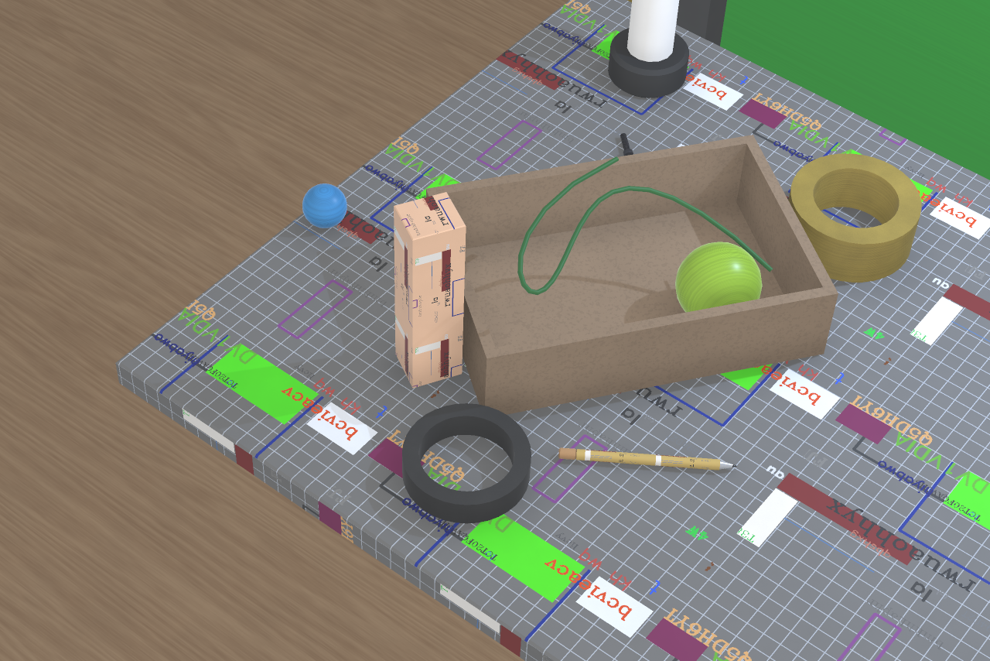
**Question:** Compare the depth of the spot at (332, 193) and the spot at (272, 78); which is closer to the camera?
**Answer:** spot at (332, 193)

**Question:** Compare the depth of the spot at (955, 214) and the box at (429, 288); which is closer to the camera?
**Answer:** box at (429, 288)

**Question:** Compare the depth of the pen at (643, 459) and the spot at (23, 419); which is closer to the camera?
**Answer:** pen at (643, 459)

